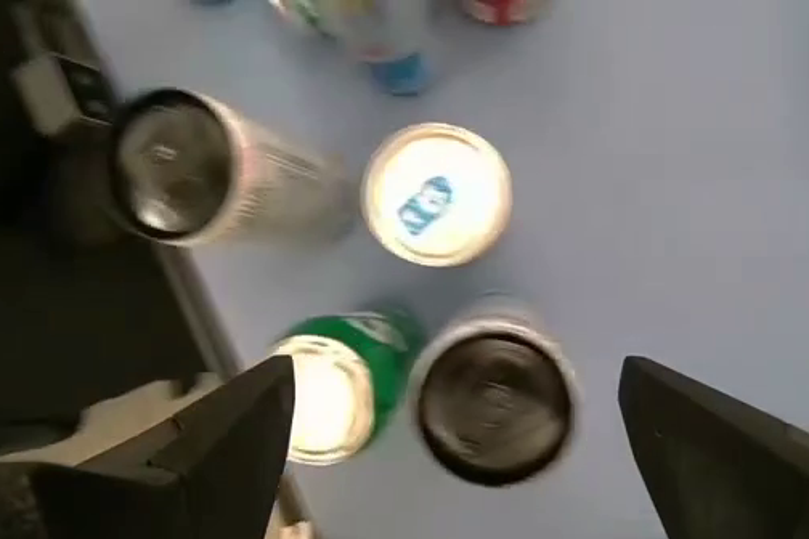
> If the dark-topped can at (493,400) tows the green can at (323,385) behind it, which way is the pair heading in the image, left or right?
Right
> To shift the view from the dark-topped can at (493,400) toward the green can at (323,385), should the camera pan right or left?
Left
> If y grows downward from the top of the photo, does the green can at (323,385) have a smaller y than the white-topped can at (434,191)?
No
